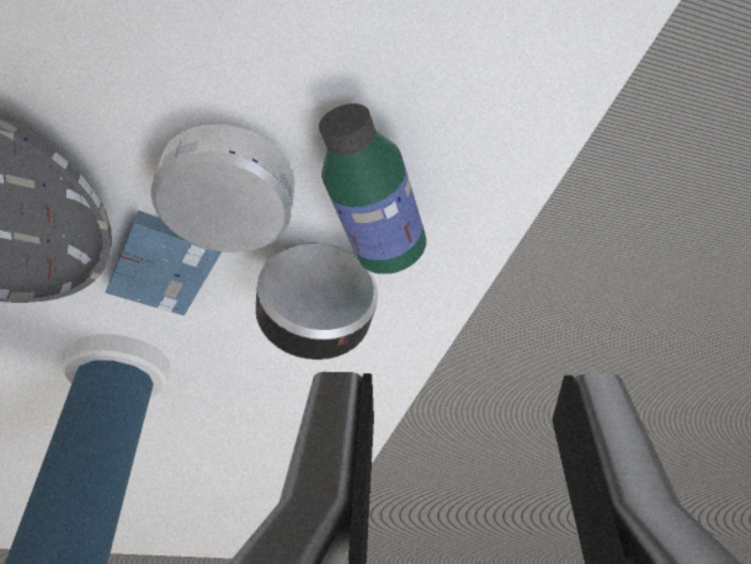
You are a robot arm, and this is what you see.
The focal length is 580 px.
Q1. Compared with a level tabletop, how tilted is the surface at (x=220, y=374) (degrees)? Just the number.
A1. 0

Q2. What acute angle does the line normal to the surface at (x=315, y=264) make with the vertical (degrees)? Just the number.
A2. 90

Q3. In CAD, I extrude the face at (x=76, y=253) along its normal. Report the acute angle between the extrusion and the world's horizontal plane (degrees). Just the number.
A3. 63

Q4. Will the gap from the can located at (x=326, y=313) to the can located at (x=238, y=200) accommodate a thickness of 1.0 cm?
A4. Yes.

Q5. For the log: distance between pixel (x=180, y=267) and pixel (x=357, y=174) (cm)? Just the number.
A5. 17.9

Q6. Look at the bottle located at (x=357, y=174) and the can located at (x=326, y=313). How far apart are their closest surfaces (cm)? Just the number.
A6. 1.8

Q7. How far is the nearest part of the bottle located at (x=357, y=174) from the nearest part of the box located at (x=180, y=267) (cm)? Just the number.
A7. 9.9

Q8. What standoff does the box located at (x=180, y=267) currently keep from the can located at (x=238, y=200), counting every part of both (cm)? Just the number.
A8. 2.0

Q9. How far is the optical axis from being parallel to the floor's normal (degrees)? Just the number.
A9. 51

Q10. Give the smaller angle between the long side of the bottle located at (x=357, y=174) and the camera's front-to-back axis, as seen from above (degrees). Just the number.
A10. 15

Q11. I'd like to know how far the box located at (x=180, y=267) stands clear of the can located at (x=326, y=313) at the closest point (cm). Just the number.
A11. 3.4

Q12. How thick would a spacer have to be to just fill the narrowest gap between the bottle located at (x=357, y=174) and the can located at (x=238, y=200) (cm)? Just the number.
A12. 2.3

